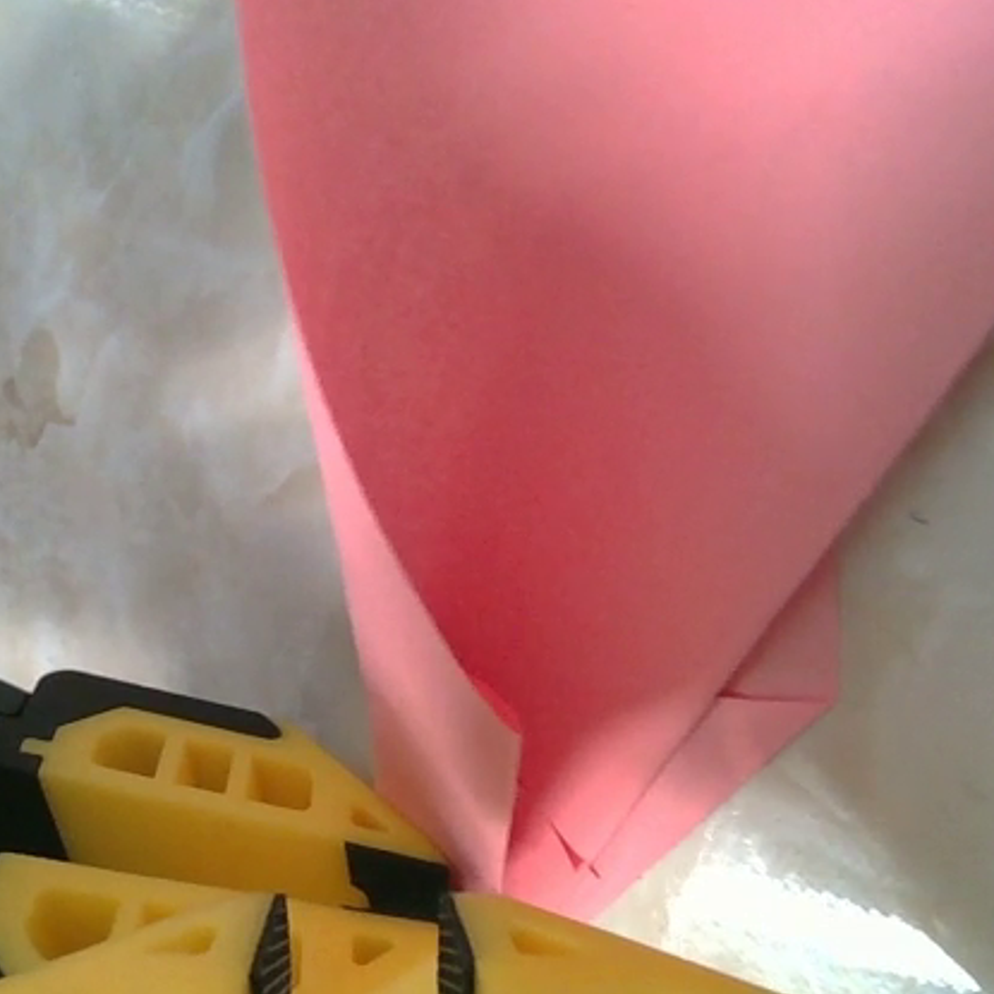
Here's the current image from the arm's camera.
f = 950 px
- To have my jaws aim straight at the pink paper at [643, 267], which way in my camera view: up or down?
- The answer is up.
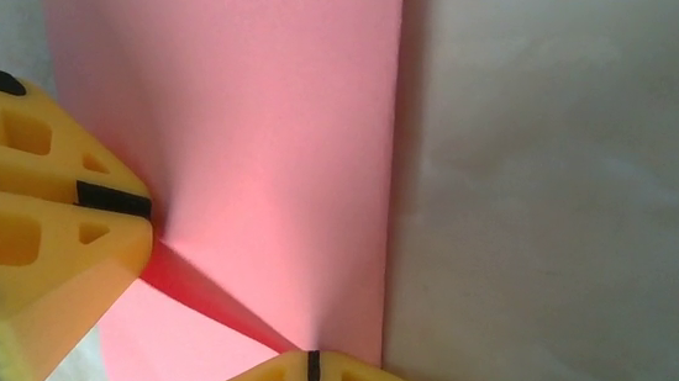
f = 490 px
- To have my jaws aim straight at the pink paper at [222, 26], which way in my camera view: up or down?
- The answer is up.
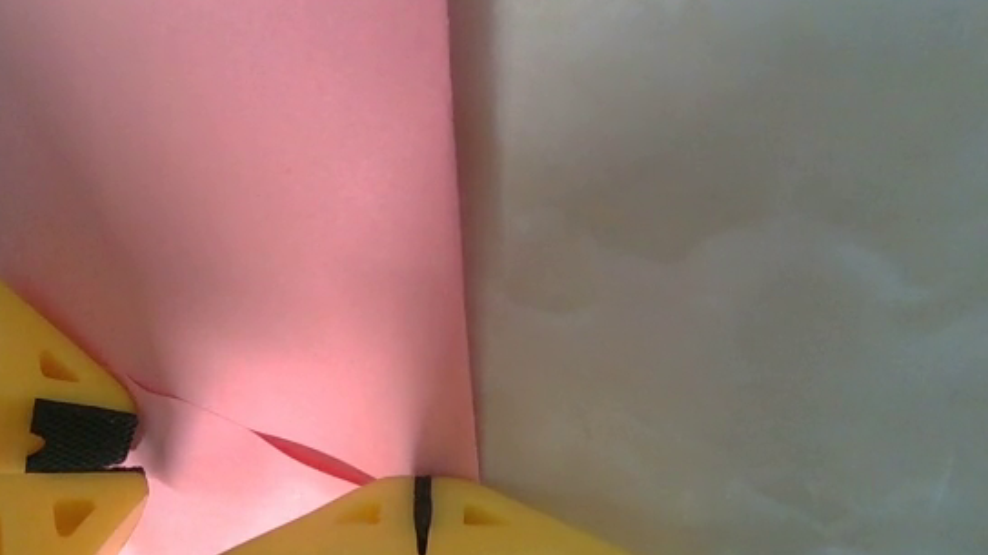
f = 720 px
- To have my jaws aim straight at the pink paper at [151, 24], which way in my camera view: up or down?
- The answer is up.
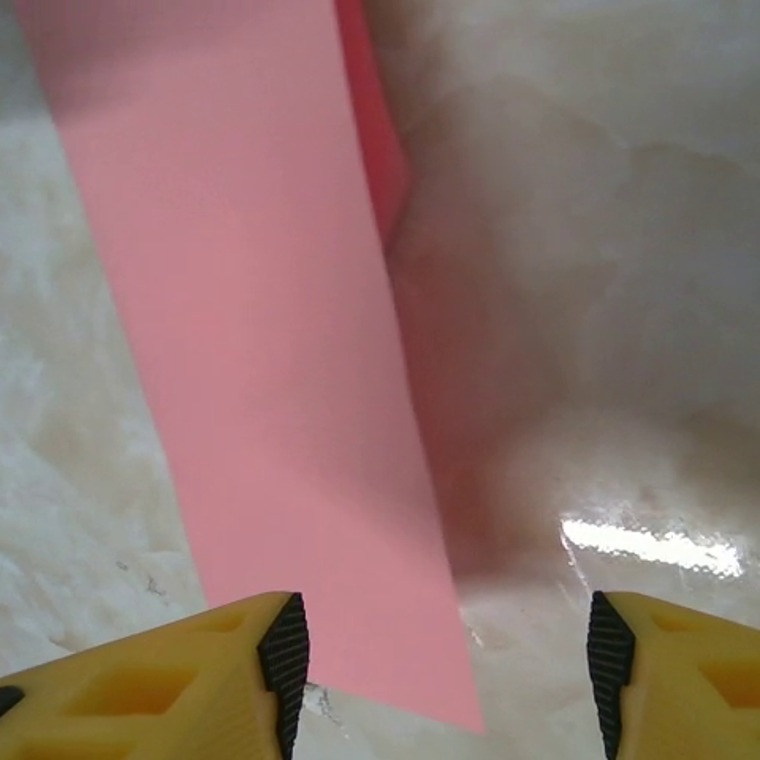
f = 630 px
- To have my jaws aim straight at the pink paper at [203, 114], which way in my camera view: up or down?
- The answer is up.
